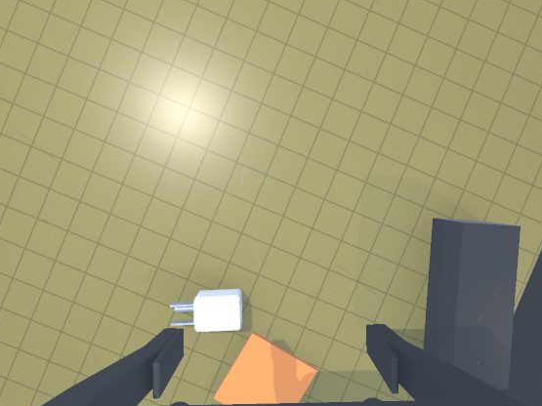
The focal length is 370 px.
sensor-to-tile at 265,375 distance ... 27.6 cm
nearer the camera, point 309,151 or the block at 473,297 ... the block at 473,297
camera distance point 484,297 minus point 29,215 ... -3.6 cm
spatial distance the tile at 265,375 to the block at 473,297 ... 15.4 cm
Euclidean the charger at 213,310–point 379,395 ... 14.5 cm
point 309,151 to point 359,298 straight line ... 11.6 cm
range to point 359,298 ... 28.1 cm
